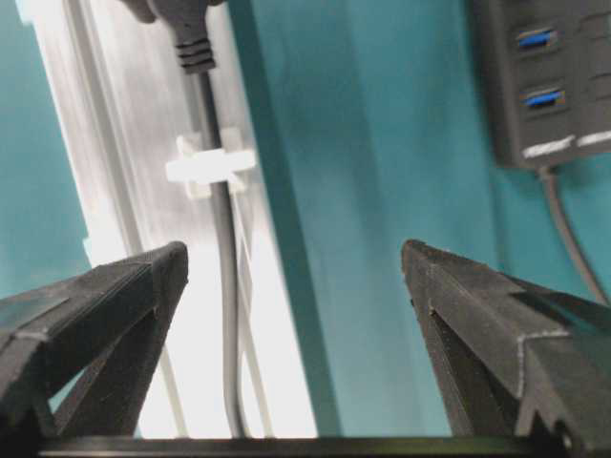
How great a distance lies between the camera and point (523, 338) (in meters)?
0.085

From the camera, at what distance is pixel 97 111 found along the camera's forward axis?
0.199 meters

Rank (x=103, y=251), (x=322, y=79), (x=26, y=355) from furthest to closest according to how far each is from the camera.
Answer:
(x=322, y=79)
(x=103, y=251)
(x=26, y=355)

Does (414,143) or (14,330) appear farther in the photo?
(414,143)

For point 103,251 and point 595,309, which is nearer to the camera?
point 595,309

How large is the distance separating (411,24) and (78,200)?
0.140 metres

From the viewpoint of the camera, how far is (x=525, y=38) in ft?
0.715

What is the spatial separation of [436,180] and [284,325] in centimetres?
8.2

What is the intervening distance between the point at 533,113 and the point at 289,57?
9.0 cm

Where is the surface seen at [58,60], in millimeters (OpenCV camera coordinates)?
(-76, -56, 196)

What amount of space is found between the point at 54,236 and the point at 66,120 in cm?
5.1

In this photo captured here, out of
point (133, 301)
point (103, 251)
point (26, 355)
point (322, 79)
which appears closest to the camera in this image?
point (26, 355)

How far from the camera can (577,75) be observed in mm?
220

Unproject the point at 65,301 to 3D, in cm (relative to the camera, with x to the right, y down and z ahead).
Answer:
(-3.8, 1.0, 9.9)

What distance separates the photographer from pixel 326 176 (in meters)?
0.236

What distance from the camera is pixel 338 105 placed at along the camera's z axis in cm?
23.3

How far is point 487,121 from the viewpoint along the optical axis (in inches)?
9.37

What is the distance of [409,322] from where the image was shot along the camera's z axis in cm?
24.7

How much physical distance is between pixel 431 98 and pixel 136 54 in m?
0.109

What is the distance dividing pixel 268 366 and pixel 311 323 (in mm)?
30

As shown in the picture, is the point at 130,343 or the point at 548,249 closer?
the point at 130,343

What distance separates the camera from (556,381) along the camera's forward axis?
0.075 metres

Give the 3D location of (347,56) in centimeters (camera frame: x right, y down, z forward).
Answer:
(1.7, -6.7, 23.1)
